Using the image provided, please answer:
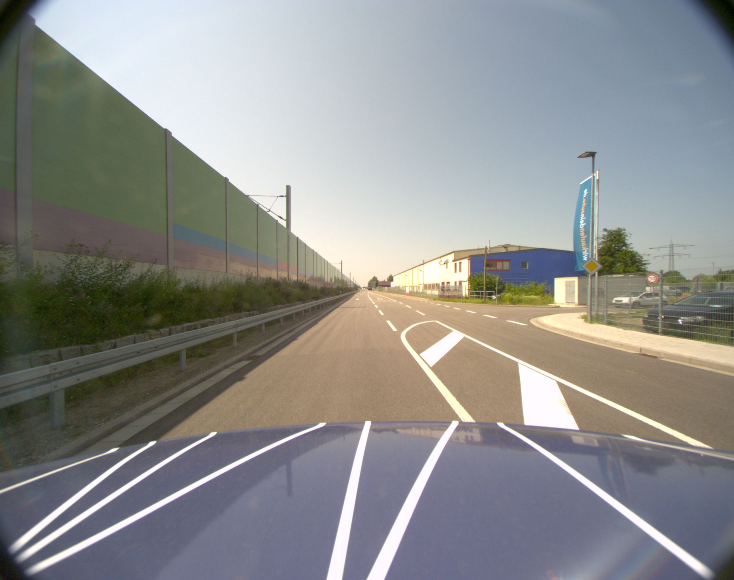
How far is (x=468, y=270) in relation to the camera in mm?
39148

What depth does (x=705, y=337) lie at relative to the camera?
7.22 metres

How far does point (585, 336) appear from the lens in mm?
8949

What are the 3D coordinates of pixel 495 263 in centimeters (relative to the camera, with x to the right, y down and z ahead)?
(2070, -485, 4211)

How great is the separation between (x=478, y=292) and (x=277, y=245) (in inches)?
1096

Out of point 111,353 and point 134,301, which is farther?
point 134,301

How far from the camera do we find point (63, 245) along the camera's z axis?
569 cm

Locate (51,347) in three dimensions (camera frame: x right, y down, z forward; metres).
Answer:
(-5.40, 0.93, 4.40)

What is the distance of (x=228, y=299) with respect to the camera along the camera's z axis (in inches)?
376

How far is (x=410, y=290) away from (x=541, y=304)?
30681mm

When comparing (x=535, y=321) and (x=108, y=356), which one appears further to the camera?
(x=535, y=321)

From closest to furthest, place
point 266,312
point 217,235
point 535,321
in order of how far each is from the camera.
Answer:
point 217,235 → point 266,312 → point 535,321

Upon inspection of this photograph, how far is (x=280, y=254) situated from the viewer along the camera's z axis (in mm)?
20589

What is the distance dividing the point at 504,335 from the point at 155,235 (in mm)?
12384

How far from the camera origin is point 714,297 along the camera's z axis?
688 centimetres

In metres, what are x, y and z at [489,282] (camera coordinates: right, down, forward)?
(16.85, -1.49, 35.80)

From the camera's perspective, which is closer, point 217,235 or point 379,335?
point 379,335

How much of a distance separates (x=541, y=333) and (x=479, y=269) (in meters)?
30.1

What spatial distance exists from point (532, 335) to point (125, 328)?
12438 mm

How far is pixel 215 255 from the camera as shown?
11.5 m

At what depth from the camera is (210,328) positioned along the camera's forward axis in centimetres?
831

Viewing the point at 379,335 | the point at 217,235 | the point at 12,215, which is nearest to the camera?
the point at 12,215

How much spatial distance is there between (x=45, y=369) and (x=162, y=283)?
3483 mm
